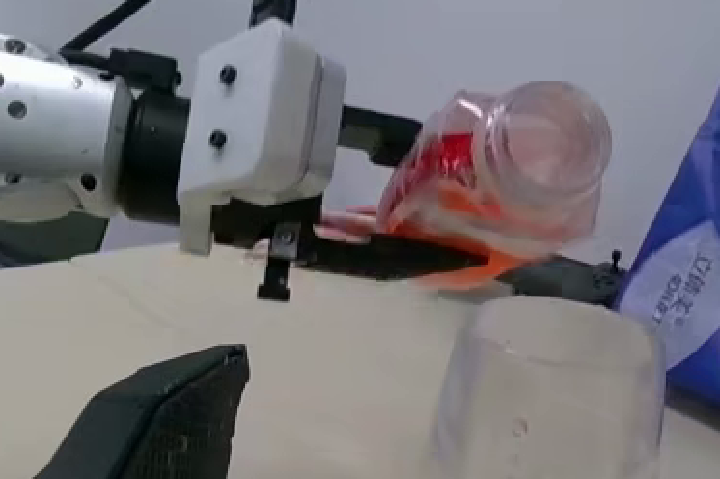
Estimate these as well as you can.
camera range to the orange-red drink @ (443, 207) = 260 millimeters
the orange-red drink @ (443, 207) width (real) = 63 millimeters
